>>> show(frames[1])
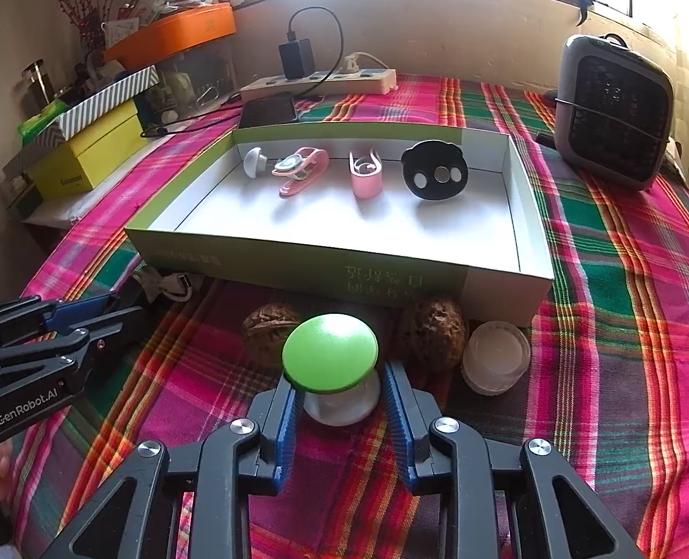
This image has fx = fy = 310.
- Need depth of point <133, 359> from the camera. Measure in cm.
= 14.6
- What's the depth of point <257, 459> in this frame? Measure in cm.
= 6.8
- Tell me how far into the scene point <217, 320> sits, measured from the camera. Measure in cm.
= 15.8
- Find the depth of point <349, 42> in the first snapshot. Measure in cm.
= 47.1
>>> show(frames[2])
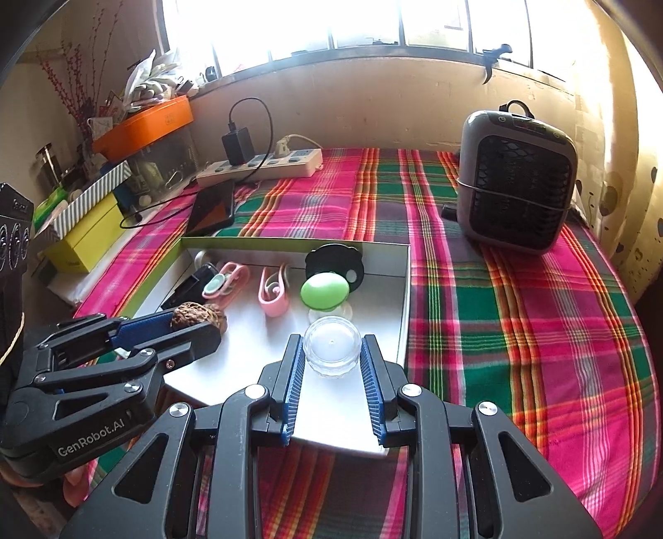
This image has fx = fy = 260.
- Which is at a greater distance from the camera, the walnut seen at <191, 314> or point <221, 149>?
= point <221, 149>
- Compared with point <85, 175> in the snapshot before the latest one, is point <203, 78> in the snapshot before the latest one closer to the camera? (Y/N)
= N
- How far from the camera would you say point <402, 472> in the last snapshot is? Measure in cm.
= 11.0
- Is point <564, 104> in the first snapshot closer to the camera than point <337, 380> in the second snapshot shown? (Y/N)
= N
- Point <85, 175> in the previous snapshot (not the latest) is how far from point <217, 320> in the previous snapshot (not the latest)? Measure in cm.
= 40.7
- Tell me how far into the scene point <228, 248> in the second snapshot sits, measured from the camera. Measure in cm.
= 23.7
